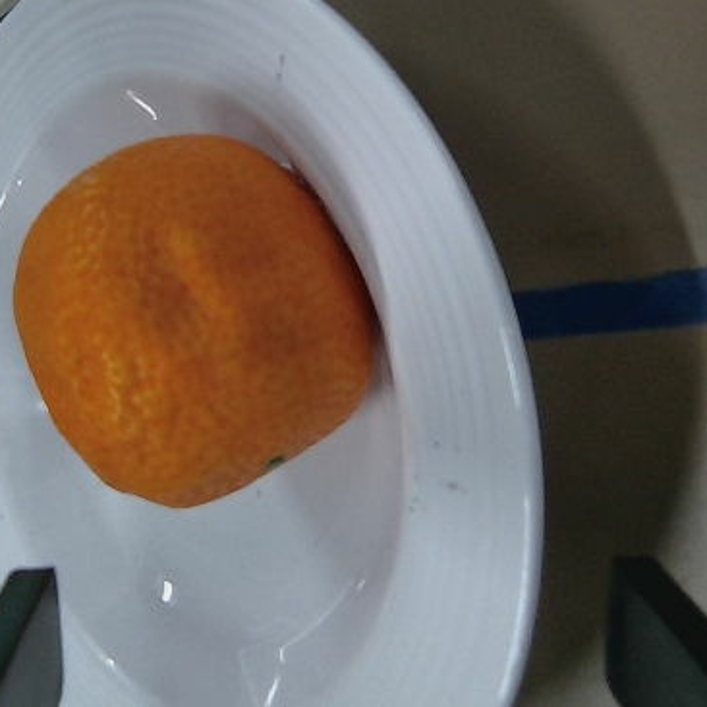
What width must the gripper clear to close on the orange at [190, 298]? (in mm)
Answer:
66 mm
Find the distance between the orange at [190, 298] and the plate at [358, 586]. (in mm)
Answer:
Just about 82 mm.
